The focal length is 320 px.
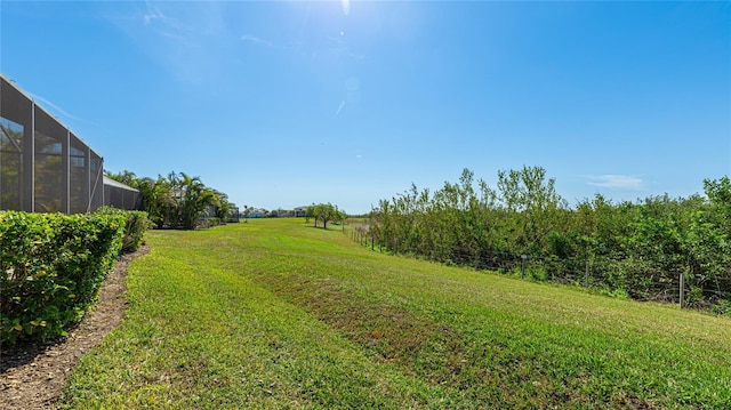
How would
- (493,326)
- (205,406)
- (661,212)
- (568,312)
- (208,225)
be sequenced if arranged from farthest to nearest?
(208,225)
(661,212)
(568,312)
(493,326)
(205,406)

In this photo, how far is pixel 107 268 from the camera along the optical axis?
18.4ft

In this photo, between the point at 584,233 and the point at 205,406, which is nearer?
the point at 205,406

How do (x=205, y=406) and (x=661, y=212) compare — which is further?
(x=661, y=212)

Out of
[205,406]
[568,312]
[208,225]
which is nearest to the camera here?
[205,406]

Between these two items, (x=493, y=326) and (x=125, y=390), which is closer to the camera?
(x=125, y=390)

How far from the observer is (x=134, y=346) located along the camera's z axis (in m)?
4.04

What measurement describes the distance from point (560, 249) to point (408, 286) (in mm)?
10361

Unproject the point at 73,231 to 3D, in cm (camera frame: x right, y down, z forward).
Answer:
(-358, 32, 393)

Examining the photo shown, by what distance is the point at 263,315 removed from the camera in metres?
5.92

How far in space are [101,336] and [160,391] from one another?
1.74 metres

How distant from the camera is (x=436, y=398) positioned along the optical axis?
365 cm

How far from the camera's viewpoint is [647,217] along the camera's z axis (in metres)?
12.2

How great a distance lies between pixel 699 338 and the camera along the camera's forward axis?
505 cm

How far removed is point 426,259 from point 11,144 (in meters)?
18.1

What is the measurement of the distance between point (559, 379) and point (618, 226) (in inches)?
498

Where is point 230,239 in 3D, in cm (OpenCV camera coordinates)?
(-857, 217, 2027)

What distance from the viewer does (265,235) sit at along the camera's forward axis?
25.9 meters

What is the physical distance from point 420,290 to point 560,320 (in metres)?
2.92

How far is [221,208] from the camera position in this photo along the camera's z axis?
4291 cm

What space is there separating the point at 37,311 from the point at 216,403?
2266mm

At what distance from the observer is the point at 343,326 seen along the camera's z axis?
566 cm

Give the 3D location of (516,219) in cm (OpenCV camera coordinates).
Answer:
(776, 76, 1641)
